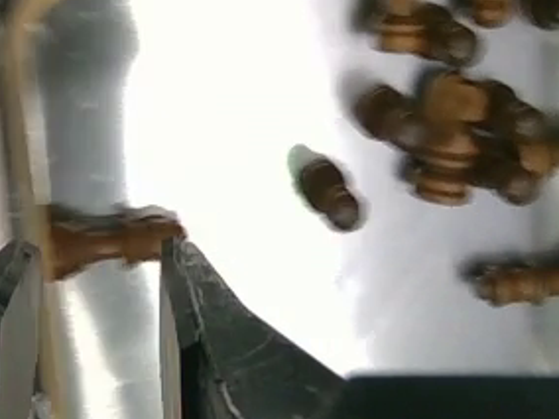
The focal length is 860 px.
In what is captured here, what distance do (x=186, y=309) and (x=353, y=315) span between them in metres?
0.18

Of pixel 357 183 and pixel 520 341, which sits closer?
pixel 357 183

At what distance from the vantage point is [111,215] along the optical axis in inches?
9.82

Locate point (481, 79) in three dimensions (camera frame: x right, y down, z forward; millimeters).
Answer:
(58, -39, 263)

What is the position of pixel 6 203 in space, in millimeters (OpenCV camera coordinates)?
(-80, -2, 242)

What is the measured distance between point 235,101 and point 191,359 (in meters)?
0.16

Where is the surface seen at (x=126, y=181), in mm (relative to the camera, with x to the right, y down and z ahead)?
(-45, -8, 247)

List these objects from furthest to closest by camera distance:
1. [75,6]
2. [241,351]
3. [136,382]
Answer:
[136,382] → [75,6] → [241,351]

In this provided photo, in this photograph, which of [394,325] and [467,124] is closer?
[467,124]

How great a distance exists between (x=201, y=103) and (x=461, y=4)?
0.08 metres

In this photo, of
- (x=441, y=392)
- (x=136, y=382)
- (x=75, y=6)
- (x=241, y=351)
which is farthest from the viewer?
(x=136, y=382)

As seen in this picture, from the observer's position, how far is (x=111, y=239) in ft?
0.79

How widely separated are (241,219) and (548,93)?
9.9cm

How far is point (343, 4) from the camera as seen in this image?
9.64 inches

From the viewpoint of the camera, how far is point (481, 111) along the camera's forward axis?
0.25m

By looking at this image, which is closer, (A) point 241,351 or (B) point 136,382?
(A) point 241,351

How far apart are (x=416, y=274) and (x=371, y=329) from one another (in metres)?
0.02

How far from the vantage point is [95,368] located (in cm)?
26.6

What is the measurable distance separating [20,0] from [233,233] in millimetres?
93

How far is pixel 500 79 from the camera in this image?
26.5cm

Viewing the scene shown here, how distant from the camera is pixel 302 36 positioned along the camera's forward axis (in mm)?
245

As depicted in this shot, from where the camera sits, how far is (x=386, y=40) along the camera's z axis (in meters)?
0.23

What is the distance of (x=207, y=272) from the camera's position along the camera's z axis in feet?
0.41
